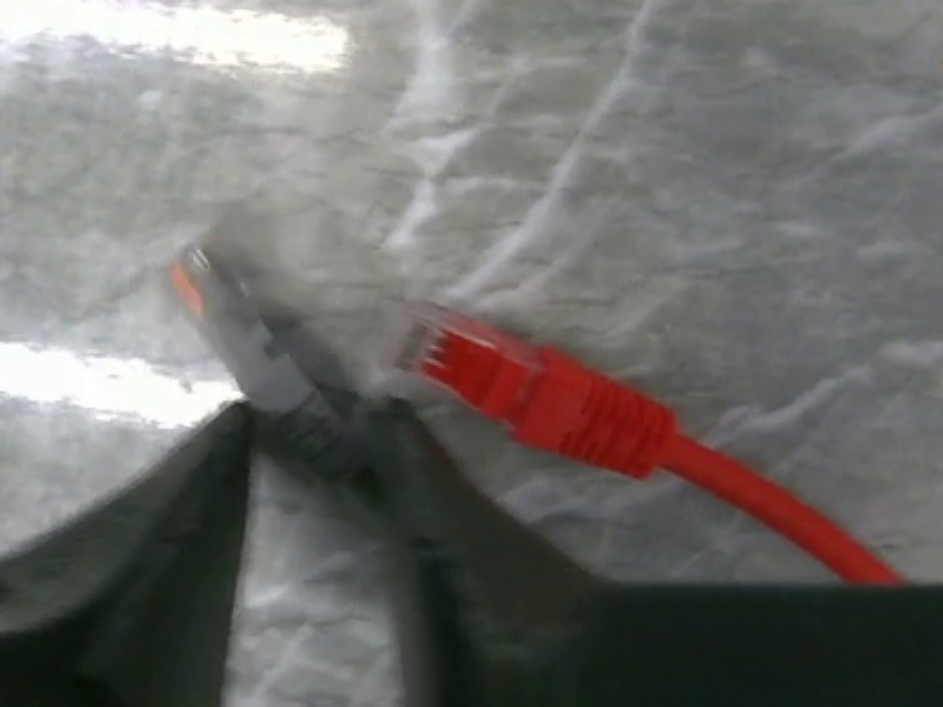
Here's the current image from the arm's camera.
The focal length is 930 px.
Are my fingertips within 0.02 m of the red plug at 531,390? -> no
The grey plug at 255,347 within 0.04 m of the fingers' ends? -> yes
